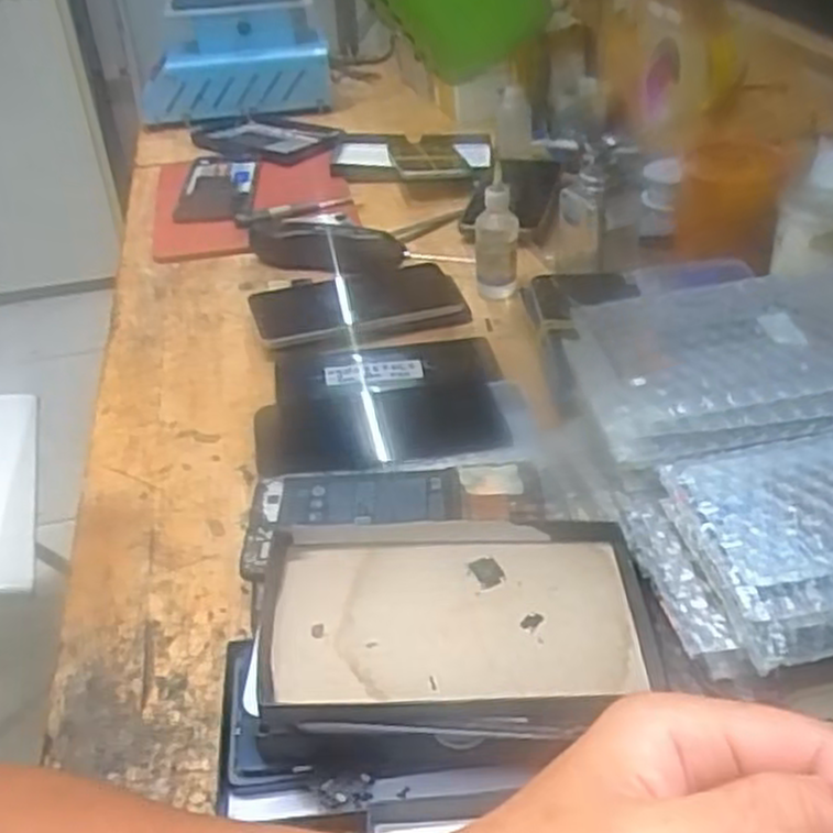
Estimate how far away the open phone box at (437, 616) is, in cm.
41.2
